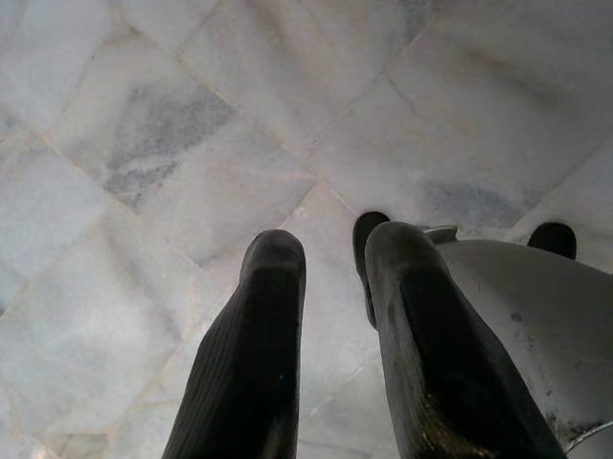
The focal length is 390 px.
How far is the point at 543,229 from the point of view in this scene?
599 millimetres

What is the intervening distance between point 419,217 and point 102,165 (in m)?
0.532

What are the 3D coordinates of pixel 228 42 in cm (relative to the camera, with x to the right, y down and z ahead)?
(-13.2, -30.4, 63.2)

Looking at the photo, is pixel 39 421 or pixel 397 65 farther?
pixel 39 421

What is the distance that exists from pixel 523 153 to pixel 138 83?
0.627 metres

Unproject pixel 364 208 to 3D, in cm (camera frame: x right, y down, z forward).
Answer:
(8.8, -3.1, 61.9)

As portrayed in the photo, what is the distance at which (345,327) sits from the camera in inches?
25.00

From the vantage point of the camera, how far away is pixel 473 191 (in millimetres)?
607

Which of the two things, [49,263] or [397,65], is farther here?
[49,263]

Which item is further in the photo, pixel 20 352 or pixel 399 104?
pixel 20 352

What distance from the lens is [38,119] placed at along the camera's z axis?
0.656m

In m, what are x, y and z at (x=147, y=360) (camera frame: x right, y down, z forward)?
(-0.282, 0.231, 0.674)

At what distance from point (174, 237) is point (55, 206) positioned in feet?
0.721

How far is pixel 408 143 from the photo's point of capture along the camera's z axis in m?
0.608

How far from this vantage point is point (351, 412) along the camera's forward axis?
25.35 inches

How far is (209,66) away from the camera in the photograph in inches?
24.72

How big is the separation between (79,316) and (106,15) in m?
0.517

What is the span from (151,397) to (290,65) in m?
0.614

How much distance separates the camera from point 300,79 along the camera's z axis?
623mm

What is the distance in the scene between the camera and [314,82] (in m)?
0.621

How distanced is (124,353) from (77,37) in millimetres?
543
